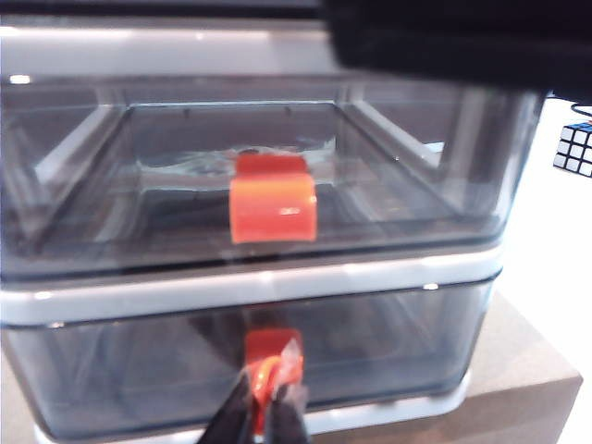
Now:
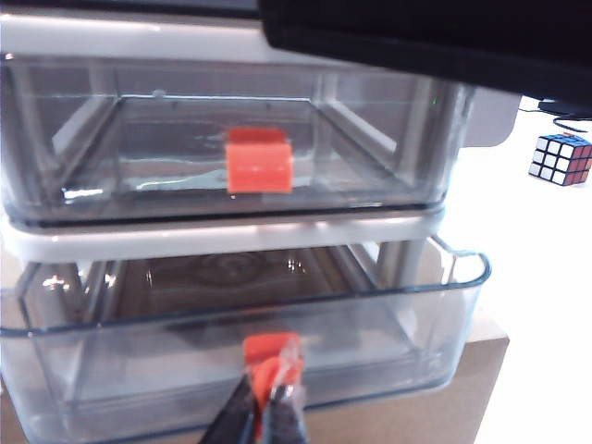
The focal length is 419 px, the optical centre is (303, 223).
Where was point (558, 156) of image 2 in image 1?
[585, 146]
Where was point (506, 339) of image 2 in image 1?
[579, 379]
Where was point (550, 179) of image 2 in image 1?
[577, 171]
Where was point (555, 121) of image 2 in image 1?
[573, 108]
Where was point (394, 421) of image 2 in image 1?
out of view
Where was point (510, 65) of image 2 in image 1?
on the gripper
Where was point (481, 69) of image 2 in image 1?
on the gripper
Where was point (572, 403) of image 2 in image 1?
out of view
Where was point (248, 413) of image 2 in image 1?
on the gripper
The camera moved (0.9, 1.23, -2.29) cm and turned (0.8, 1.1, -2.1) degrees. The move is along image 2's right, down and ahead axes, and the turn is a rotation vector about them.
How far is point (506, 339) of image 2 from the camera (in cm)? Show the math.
Same point in image 1: (579, 379)
Lens distortion: small
Corrected for the turn = (579, 379) rotated by (-0.8, -1.1, 2.1) degrees = (563, 394)
Disparity in x = 563 - 506 = 57 px
Pixels from centre = 563 - 303 = 260 px
Depth = (focal length · move right - pixels from centre · move ahead) / disparity = (419 · 0.9 - 260 · (-2.29)) / 57 = (377.1 - (-595.4)) / 57 = 972.5 / 57 = 17.1 cm
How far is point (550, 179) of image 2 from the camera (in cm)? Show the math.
Same point in image 1: (577, 171)
Lens distortion: small
Corrected for the turn = (577, 171) rotated by (-0.8, -1.1, 2.1) degrees = (567, 187)
Disparity in x = 567 - 550 = 17 px
Pixels from centre = 567 - 303 = 264 px
Depth = (focal length · move right - pixels from centre · move ahead) / disparity = (419 · 0.9 - 264 · (-2.29)) / 17 = (377.1 - (-604.56)) / 17 = 981.66 / 17 = 57.7 cm
